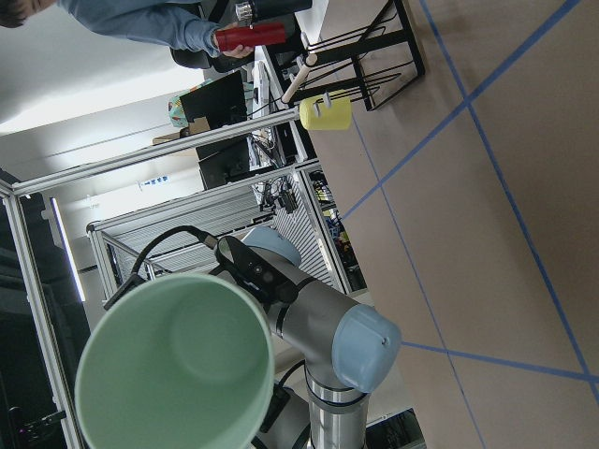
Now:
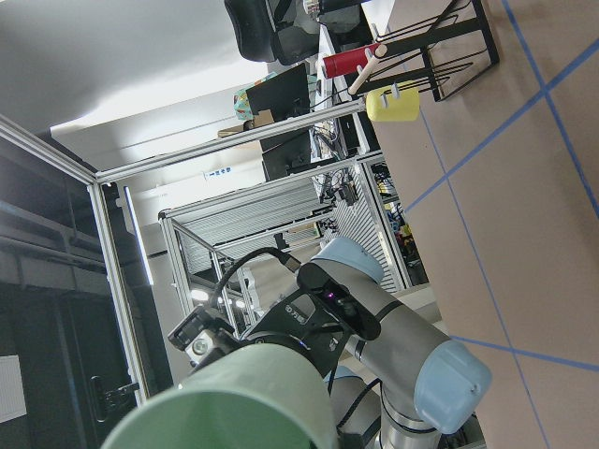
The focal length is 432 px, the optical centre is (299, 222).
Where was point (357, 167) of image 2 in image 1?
[296, 175]
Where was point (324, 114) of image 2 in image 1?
[261, 122]
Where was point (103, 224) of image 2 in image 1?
[21, 239]
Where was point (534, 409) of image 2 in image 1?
[468, 406]
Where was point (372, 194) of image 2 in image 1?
[311, 201]
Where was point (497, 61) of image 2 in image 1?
[423, 72]
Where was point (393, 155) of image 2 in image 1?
[329, 163]
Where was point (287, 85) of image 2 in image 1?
[223, 92]
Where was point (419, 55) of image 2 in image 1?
[351, 65]
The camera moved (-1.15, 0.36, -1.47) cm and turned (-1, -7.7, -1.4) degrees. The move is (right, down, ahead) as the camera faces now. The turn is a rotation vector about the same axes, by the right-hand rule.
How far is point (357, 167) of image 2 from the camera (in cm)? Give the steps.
Same point in image 1: (296, 175)
Lens distortion: small
With the camera's turn undone = (296, 175) rotated by (1, 7.7, 1.4) degrees = (356, 168)
Shift in x = 356 - 357 = -1 px, too small to triangulate
Depth by eye ≈ 208.3 cm
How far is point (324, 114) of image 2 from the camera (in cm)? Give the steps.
Same point in image 1: (261, 122)
Lens distortion: small
With the camera's turn undone = (261, 122) rotated by (1, 7.7, 1.4) degrees = (322, 114)
Shift in x = 322 - 324 = -2 px, too small to triangulate
Depth by eye ≈ 143.3 cm
